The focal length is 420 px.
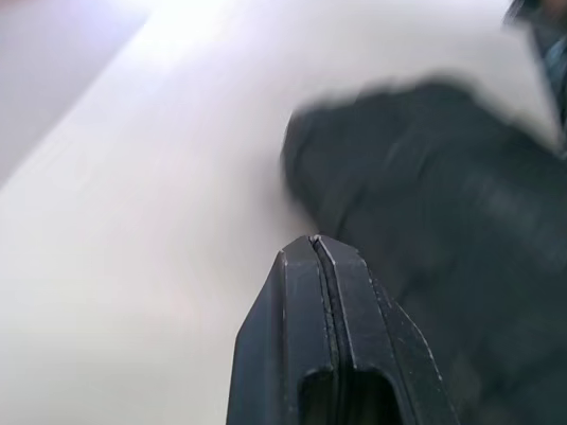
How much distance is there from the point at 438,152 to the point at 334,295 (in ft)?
0.562

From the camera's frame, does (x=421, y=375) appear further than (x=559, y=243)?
No

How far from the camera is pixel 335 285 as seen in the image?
2.74 inches

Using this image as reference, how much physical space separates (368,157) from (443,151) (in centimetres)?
4.0

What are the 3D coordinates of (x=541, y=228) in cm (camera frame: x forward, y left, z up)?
(19.4, -12.0, -0.7)

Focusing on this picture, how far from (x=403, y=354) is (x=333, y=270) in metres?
0.018

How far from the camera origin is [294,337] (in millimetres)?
60

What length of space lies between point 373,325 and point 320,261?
1.7 cm

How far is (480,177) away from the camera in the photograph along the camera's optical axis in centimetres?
21.1

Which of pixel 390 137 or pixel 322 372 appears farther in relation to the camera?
pixel 390 137

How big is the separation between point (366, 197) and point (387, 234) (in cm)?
2.0

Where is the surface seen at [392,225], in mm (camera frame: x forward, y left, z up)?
(192, -50, -6)

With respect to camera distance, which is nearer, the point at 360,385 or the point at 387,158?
the point at 360,385

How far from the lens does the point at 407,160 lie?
214mm

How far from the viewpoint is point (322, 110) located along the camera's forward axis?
0.234m

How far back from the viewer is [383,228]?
0.192 meters

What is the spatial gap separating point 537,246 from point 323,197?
100mm

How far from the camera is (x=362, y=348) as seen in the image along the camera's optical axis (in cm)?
6.0

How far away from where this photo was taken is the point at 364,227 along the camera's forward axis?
7.64 inches

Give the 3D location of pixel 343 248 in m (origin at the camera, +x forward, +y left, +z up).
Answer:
(0.080, -0.012, -0.007)

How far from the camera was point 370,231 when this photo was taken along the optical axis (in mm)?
193
